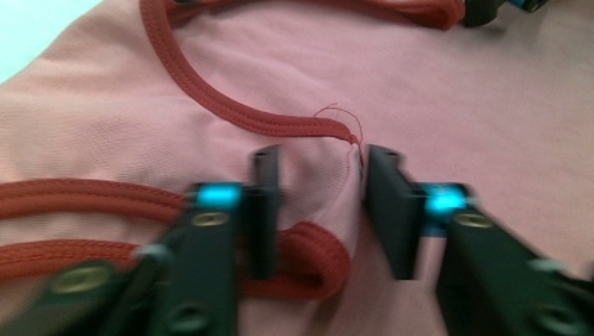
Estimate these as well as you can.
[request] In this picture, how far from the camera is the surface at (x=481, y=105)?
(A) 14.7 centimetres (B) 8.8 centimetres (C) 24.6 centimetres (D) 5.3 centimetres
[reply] A
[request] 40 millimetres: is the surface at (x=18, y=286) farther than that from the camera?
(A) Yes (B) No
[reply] A
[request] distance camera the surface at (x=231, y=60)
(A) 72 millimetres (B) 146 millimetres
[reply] B
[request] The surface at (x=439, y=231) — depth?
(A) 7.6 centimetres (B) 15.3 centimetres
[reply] A
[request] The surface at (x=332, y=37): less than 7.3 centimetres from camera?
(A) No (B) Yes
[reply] A
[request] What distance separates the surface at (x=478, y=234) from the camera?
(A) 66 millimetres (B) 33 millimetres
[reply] A
